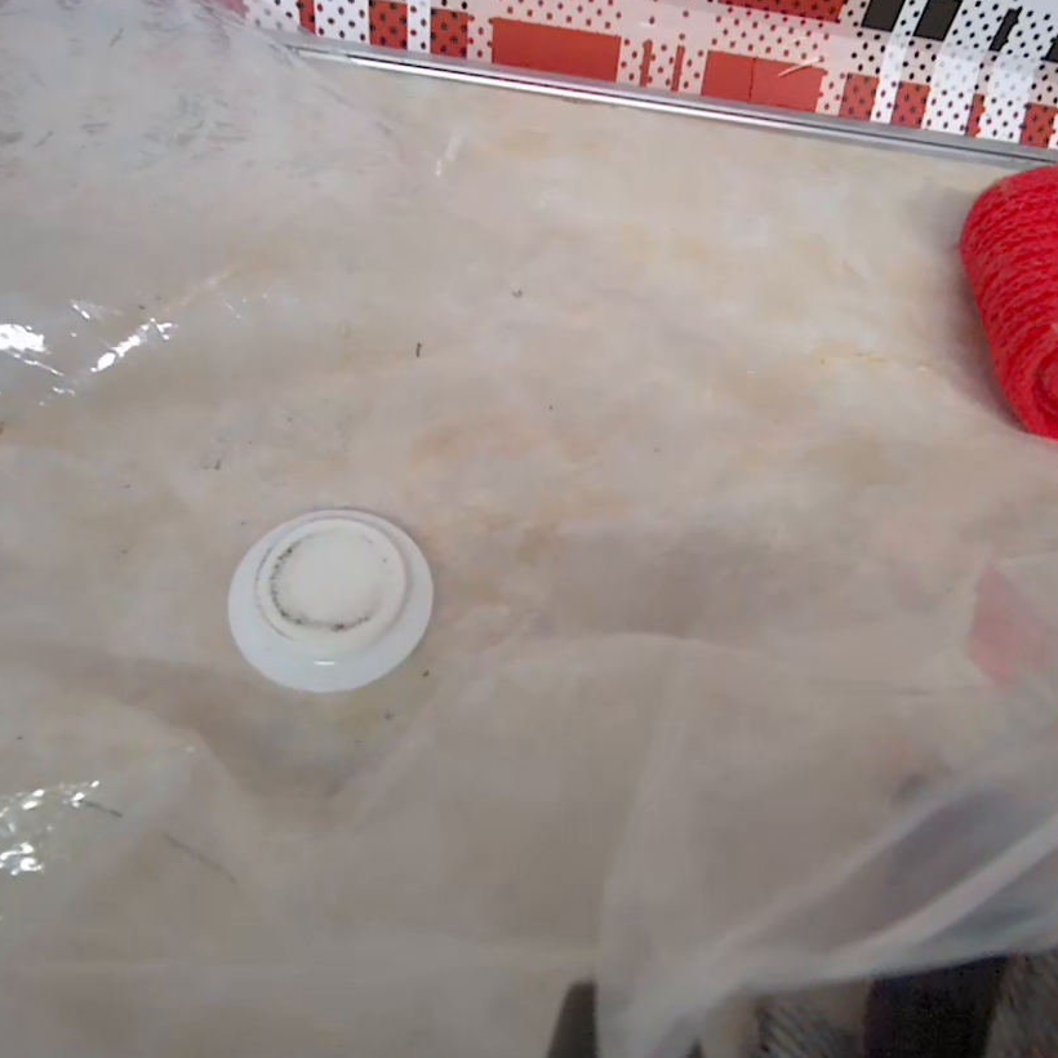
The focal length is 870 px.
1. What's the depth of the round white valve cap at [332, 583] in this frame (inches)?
Close to 9.9 in.
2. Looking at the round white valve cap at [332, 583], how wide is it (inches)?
Roughly 2.2 in.
